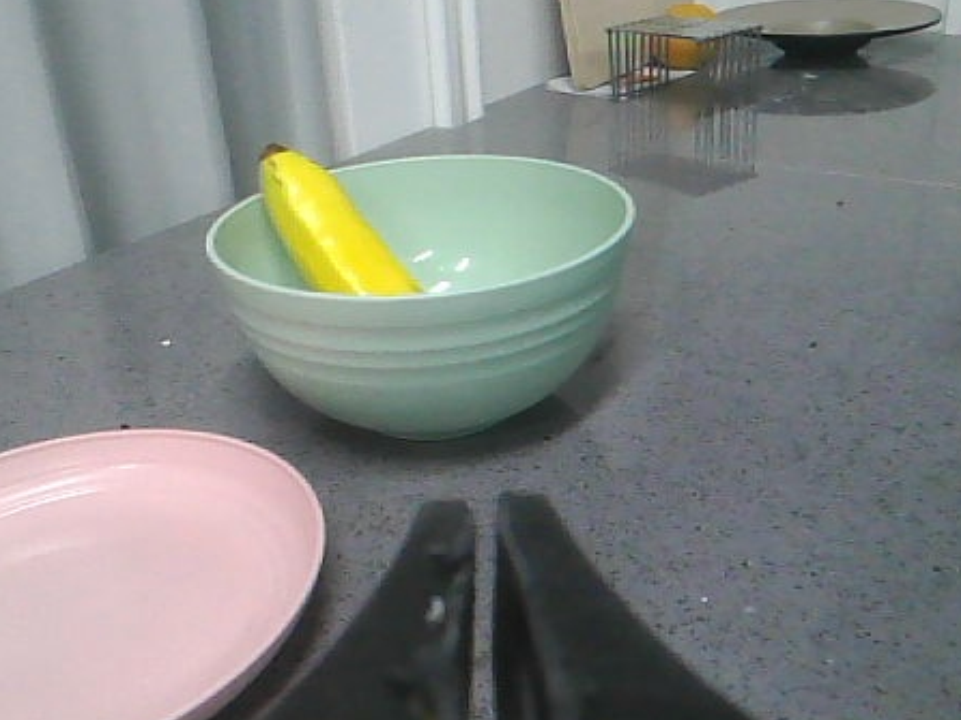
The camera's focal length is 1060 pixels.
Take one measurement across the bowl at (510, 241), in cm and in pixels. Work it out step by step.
Physical size ≈ 16.6 cm
Edges: (226, 297), (613, 297)
Size in pixels = 613 − 226 = 387 px
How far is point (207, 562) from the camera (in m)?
0.410
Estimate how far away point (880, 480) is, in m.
0.449
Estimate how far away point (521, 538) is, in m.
0.101
